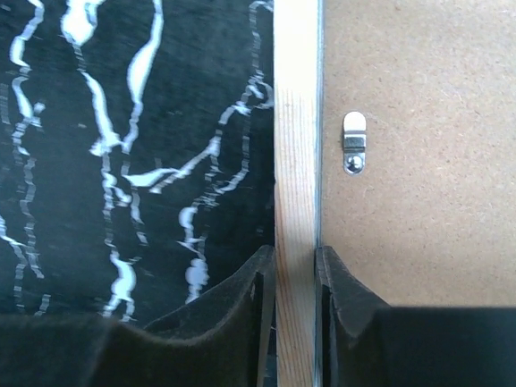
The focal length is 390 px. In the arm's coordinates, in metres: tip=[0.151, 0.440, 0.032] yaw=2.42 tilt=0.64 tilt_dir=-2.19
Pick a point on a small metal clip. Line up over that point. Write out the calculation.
Small metal clip: pixel (354, 121)
Going straight down, the gripper lands at: (294, 252)
Error right in the picture ≈ 0.022 m
Error up in the picture ≈ 0.050 m
Picture right, in the arm's axes = (cos(yaw), sin(yaw)) = (cos(2.42), sin(2.42)) = (-0.751, 0.661)
Picture up, in the arm's axes = (-sin(yaw), cos(yaw)) = (-0.661, -0.751)
Move = error right × picture right + error up × picture up = 0.022 × (-0.751, 0.661) + 0.050 × (-0.661, -0.751) = (-0.050, -0.023) m
New position = tip + move = (0.151, 0.440) + (-0.050, -0.023) = (0.101, 0.417) m
Distance to move = √((-0.050)² + (-0.023)²) = 0.055 m
Lined up to begin with (within 0.02 m)? 0.055 ≥ 0.02, so no
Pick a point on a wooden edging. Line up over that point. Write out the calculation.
Wooden edging: pixel (289, 203)
Going straight down, the gripper lands at: (294, 252)
Error right in the picture ≈ -0.002 m
Error up in the picture ≈ 0.020 m
Picture right, in the arm's axes = (cos(yaw), sin(yaw)) = (cos(2.42), sin(2.42)) = (-0.751, 0.661)
Picture up, in the arm's axes = (-sin(yaw), cos(yaw)) = (-0.661, -0.751)
Move = error right × picture right + error up × picture up = -0.002 × (-0.751, 0.661) + 0.020 × (-0.661, -0.751) = (-0.012, -0.016) m
New position = tip + move = (0.151, 0.440) + (-0.012, -0.016) = (0.139, 0.424) m
Distance to move = √((-0.012)² + (-0.016)²) = 0.02000 m
Lined up to begin with (within 0.02 m)? 0.02000 ≥ 0.02, so no
